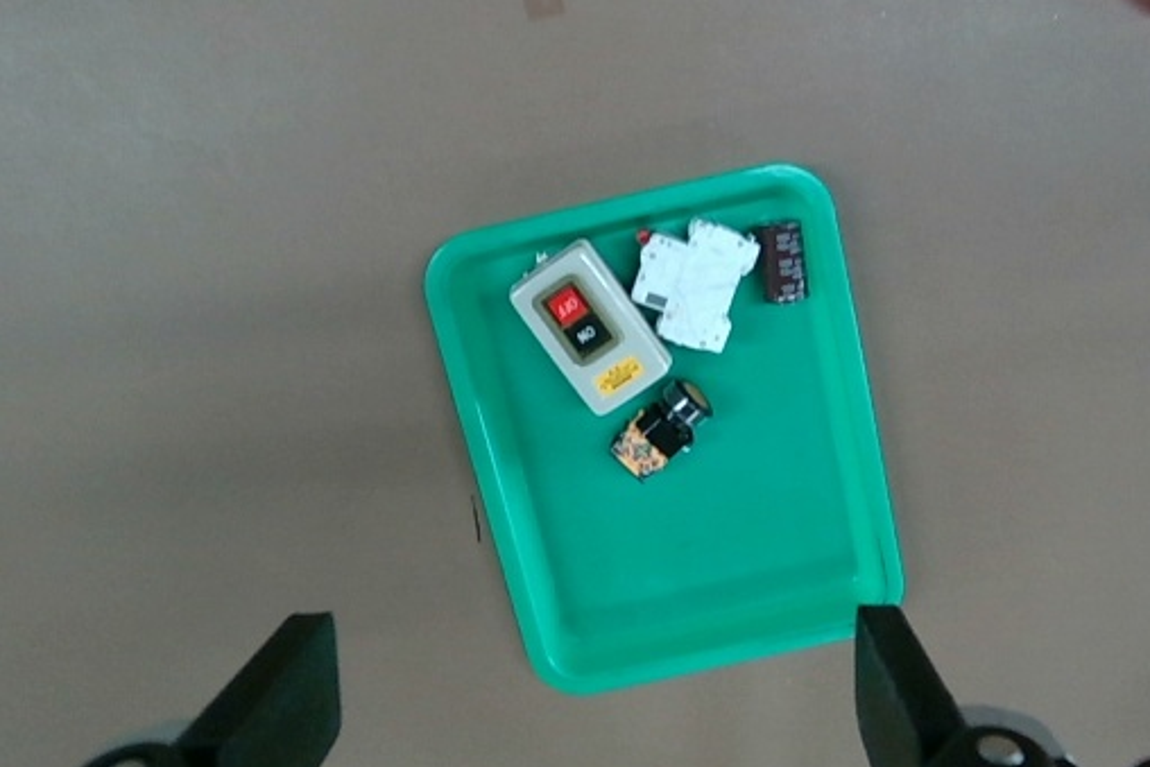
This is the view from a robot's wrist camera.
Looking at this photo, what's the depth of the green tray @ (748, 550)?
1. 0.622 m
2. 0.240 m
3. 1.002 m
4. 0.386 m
1. 0.622 m
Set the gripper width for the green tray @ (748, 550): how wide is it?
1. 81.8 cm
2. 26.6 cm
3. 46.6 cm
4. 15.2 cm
2. 26.6 cm
